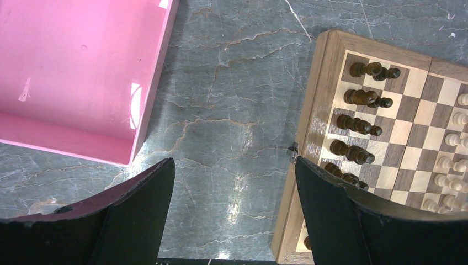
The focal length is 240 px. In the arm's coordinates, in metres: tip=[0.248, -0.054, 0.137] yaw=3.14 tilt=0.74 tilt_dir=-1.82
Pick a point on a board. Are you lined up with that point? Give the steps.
Board: at (416, 124)
Where the gripper would land if it went straight down: (211, 131)
Error right in the picture ≈ 0.261 m
Error up in the picture ≈ 0.003 m
Picture right, in the arm's axes = (cos(yaw), sin(yaw)) = (cos(3.14), sin(3.14)) = (-1.000, 0.002)
Picture up, in the arm's axes = (-sin(yaw), cos(yaw)) = (-0.002, -1.000)
Move = error right × picture right + error up × picture up = 0.261 × (-1.000, 0.002) + 0.003 × (-0.002, -1.000) = (-0.261, -0.002) m
Target = tip + move = (0.248, -0.054) + (-0.261, -0.002) = (-0.013, -0.056) m
Length of the move = √((-0.261)² + (-0.002)²) = 0.261 m
Lined up (within 0.02 m)? 0.261 ≥ 0.02, so no
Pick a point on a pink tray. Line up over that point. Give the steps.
Pink tray: at (83, 47)
Where the gripper would land if it went straight down: (211, 131)
Error right in the picture ≈ -0.121 m
Error up in the picture ≈ 0.087 m
Picture right, in the arm's axes = (cos(yaw), sin(yaw)) = (cos(3.14), sin(3.14)) = (-1.000, 0.002)
Picture up, in the arm's axes = (-sin(yaw), cos(yaw)) = (-0.002, -1.000)
Move = error right × picture right + error up × picture up = -0.121 × (-1.000, 0.002) + 0.087 × (-0.002, -1.000) = (0.121, -0.087) m
Target = tip + move = (0.248, -0.054) + (0.121, -0.087) = (0.369, -0.141) m
Length of the move = √(0.121² + (-0.087)²) = 0.149 m
Lined up before the move (within 0.02 m)? 0.149 ≥ 0.02, so no
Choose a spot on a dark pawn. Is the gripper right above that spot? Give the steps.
Dark pawn: at (360, 69)
Where the gripper would land if it went straight down: (211, 131)
Error right in the picture ≈ 0.161 m
Error up in the picture ≈ 0.069 m
Picture right, in the arm's axes = (cos(yaw), sin(yaw)) = (cos(3.14), sin(3.14)) = (-1.000, 0.002)
Picture up, in the arm's axes = (-sin(yaw), cos(yaw)) = (-0.002, -1.000)
Move = error right × picture right + error up × picture up = 0.161 × (-1.000, 0.002) + 0.069 × (-0.002, -1.000) = (-0.161, -0.069) m
Target = tip + move = (0.248, -0.054) + (-0.161, -0.069) = (0.087, -0.123) m
Length of the move = √((-0.161)² + (-0.069)²) = 0.175 m
Lined up (within 0.02 m)? 0.175 ≥ 0.02, so no
